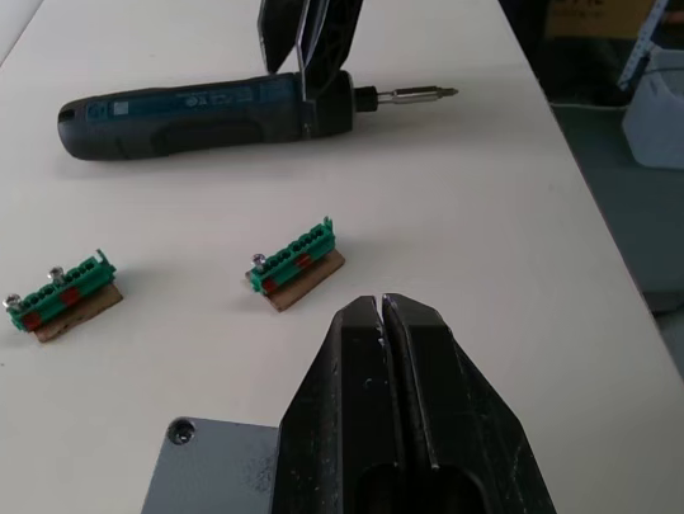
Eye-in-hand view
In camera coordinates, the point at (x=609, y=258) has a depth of twenty-six centimetres.
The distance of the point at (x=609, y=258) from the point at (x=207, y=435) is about twenty-one centimetres.
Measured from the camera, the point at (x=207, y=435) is fourteen centimetres away.
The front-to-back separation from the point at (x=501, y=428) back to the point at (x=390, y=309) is two centimetres.
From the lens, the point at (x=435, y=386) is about seven centimetres away.
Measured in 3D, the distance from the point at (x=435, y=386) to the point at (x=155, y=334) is nineteen centimetres.
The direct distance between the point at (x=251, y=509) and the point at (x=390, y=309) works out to eight centimetres.
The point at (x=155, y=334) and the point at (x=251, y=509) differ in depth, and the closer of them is the point at (x=251, y=509).
